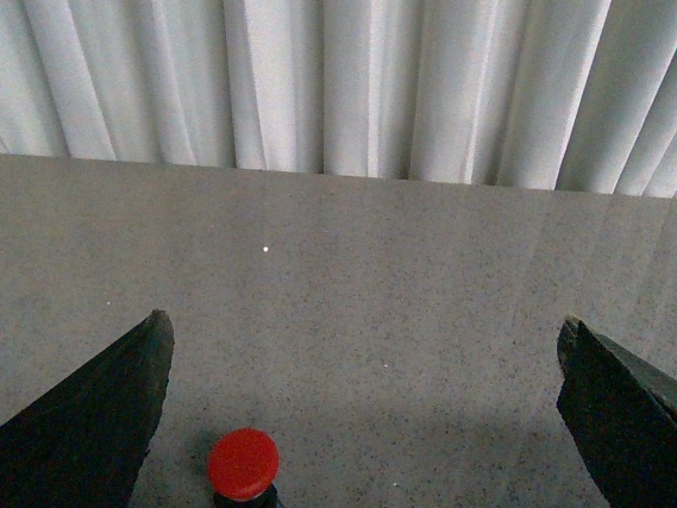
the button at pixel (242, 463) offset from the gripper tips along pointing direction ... 7.5 centimeters
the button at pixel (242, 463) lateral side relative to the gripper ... left
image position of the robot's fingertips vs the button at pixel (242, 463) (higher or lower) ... higher
